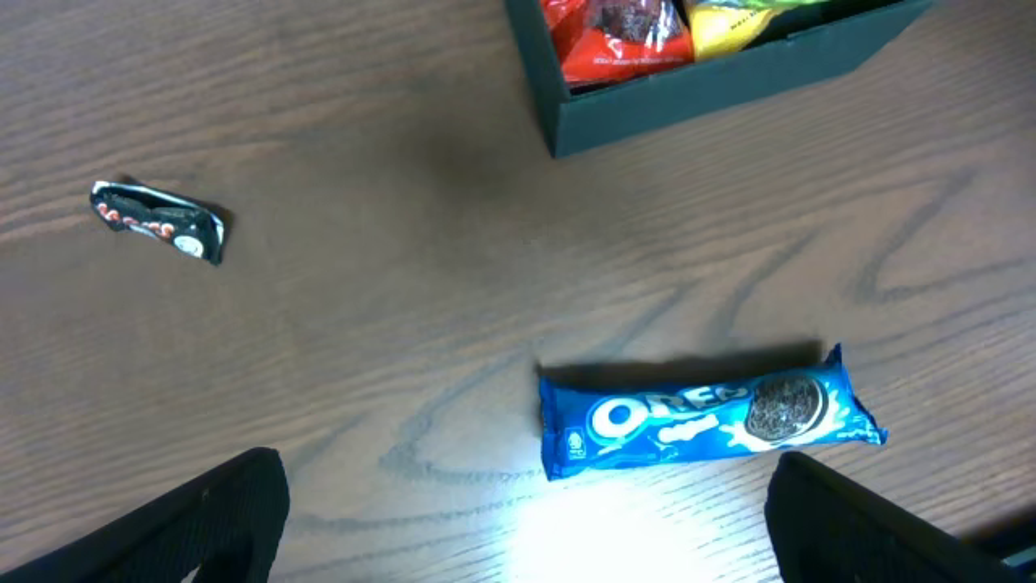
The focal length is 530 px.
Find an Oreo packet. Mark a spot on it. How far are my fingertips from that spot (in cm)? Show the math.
Where the fingertips would meet: at (517, 478), depth ≈ 9.5 cm
Oreo packet: at (674, 423), depth ≈ 27.7 cm
Forward = object depth - fingertip depth = 27.7 - 9.5 = 18.2 cm
Right of the fingertips ≈ 8.1 cm
Down from the fingertips ≈ 3.6 cm
Total distance = √(forward² + right² + down²) = √(18.2² + 8.1² + 3.6²) = 20.2 cm
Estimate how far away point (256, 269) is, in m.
0.330
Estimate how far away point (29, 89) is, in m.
0.343
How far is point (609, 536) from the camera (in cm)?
31.2
